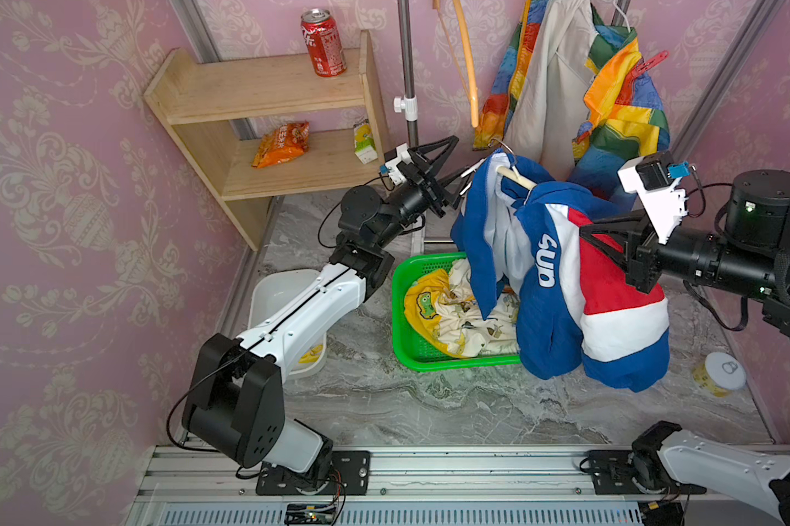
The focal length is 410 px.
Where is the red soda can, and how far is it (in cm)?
(325, 48), 76.8 cm
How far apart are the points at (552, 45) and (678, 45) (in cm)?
35.7
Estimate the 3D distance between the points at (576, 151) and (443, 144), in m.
0.342
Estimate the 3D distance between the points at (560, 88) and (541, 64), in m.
0.062
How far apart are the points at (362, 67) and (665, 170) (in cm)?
55.7
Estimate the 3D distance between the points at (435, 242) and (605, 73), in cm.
56.6
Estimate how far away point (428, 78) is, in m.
0.997
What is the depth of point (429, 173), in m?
0.604
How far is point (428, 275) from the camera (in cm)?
96.1
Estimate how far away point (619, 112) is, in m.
0.710
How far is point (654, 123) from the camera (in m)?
0.664
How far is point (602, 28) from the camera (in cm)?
71.6
